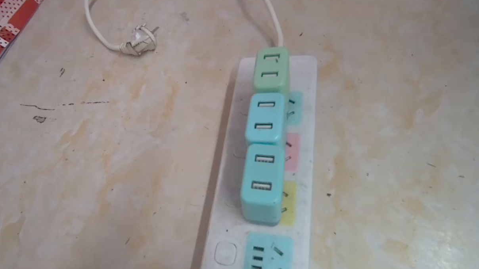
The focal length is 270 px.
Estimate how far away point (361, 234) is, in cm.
21.3
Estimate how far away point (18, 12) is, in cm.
50.5
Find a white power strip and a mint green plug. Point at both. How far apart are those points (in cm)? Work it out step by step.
White power strip: at (223, 262), depth ≈ 19.7 cm
Mint green plug: at (273, 59), depth ≈ 21.0 cm
Gap in the image plane ≈ 15.0 cm
Depth gap = 21.0 - 19.7 = 1.3 cm
Distance = √(gap in the image plane² + depth gap²) = √(15.0² + 1.3²) = 15.1 cm
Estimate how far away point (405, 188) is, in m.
0.22
